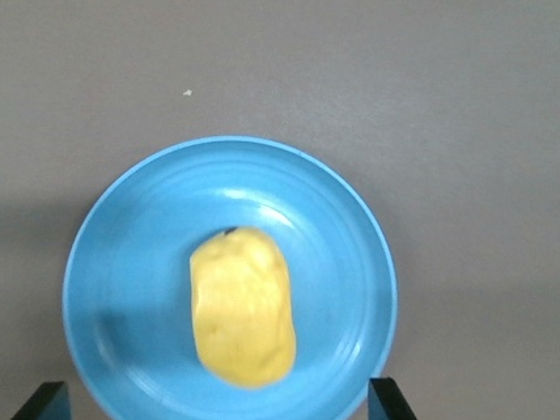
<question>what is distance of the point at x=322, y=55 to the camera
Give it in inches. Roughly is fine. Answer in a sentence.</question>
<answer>Measured from the camera, the point at x=322, y=55 is 12 in away.</answer>
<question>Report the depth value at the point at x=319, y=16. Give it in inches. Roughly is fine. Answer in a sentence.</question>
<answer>The camera sees the point at x=319, y=16 at a depth of 12 in.</answer>
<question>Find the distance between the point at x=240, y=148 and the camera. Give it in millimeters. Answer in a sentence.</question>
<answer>The point at x=240, y=148 appears at a camera distance of 299 mm.</answer>
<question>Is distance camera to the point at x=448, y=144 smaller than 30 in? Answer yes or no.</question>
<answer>Yes.</answer>
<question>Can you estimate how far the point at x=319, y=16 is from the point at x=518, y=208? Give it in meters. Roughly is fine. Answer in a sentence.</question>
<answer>The 3D distance between the point at x=518, y=208 and the point at x=319, y=16 comes to 0.18 m.</answer>
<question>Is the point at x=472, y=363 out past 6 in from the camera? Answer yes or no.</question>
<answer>Yes.</answer>
